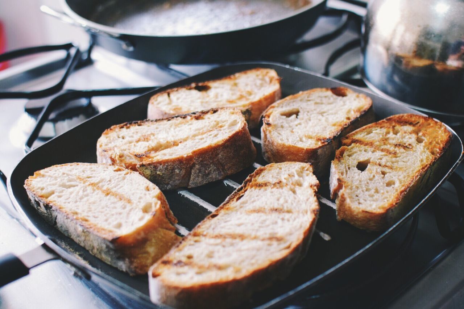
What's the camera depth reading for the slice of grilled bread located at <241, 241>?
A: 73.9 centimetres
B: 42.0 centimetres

B

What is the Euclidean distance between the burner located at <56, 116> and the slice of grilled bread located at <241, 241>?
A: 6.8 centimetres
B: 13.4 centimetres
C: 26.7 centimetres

C

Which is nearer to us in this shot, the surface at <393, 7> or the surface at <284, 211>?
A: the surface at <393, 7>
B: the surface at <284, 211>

B

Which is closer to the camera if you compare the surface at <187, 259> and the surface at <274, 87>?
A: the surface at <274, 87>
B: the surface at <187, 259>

B

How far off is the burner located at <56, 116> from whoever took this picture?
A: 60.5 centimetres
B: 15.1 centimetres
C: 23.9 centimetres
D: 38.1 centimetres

A

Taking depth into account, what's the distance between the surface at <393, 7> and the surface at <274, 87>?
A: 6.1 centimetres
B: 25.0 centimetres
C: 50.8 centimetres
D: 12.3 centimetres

D

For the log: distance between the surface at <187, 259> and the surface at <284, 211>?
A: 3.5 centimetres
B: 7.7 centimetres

B

